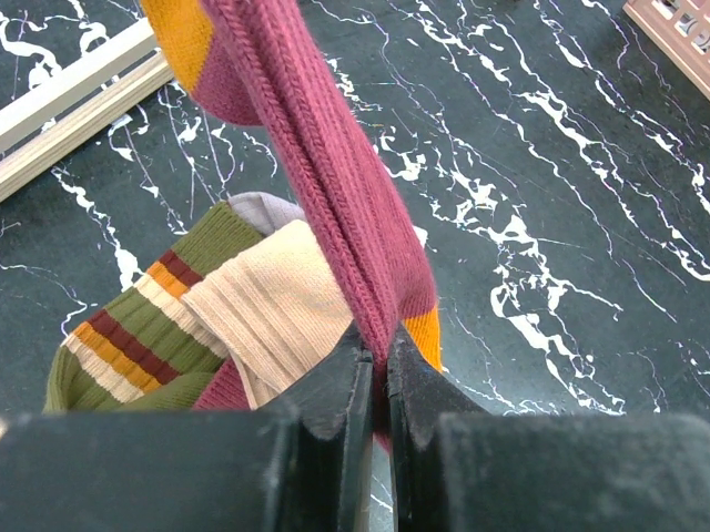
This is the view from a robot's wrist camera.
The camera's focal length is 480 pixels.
In camera coordinates, the spot at (483, 266) has a depth of three hundred twelve millimetres.
The depth of the spot at (254, 505) is thirty millimetres.
The spot at (337, 237) appears at a camera distance of one hundred two millimetres.
The spot at (254, 505) and the spot at (510, 368) sit about two hundred eighty-three millimetres from each other.
The depth of the spot at (73, 52) is three hundred forty-seven millimetres.
The spot at (73, 52) lies at a distance from the spot at (483, 266) of about three hundred twenty millimetres.
The z-distance from the camera to the spot at (304, 237) is two hundred fifty-eight millimetres.
The picture puts the spot at (510, 368) at a depth of two hundred eighty-nine millimetres.
